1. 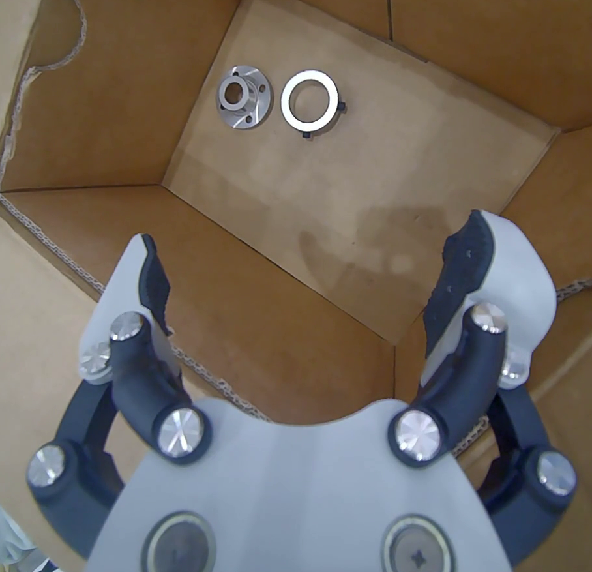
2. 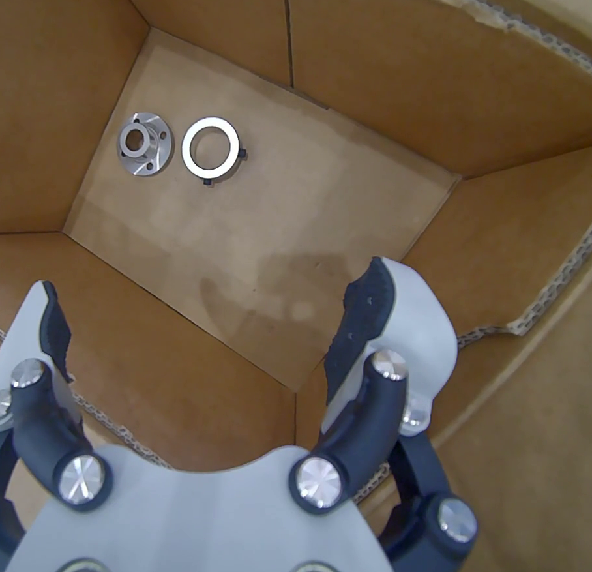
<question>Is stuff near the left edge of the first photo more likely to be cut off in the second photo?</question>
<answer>Yes.</answer>
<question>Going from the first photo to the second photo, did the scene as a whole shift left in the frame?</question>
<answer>Yes.</answer>
